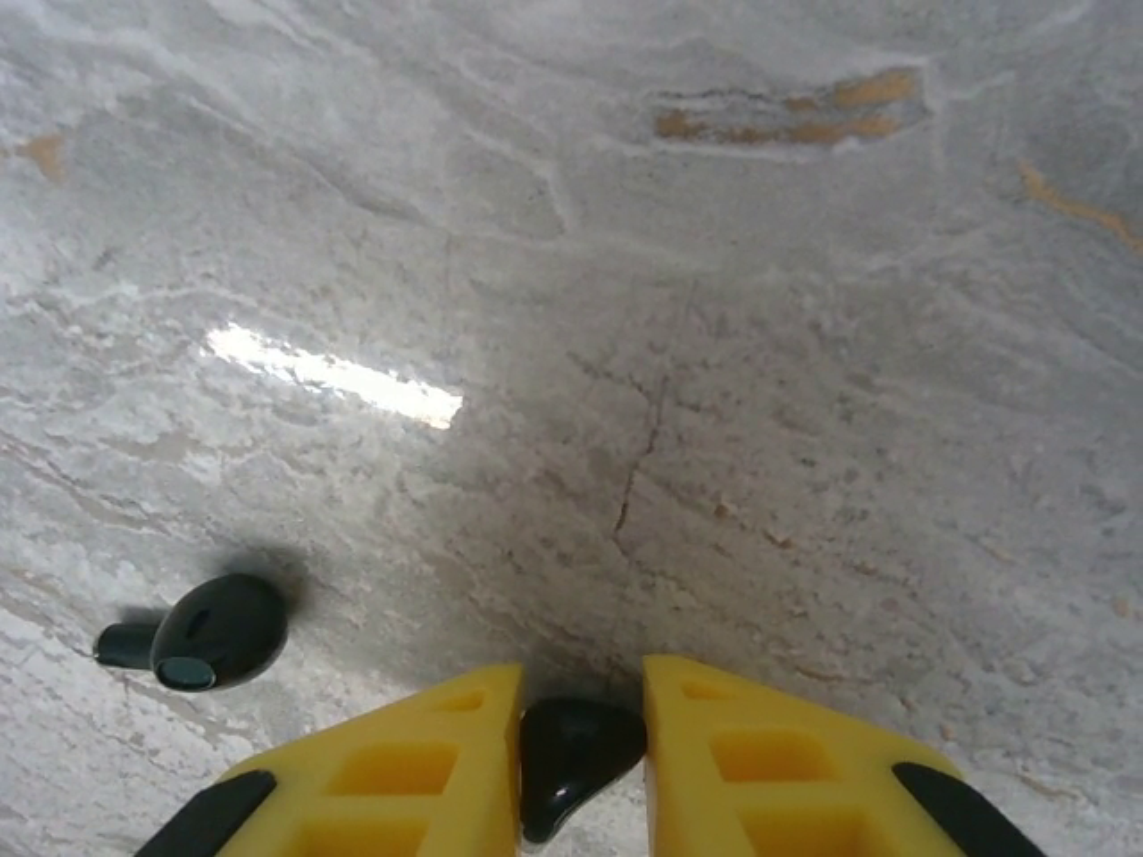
I'm curious how wide the black earbud at (224, 632) is. I need it in inches. Leave out the unit.
0.5

Compute the depth of the black earbud at (224, 632) in camera coordinates. I need it in inches. Leave out the unit.
3.3

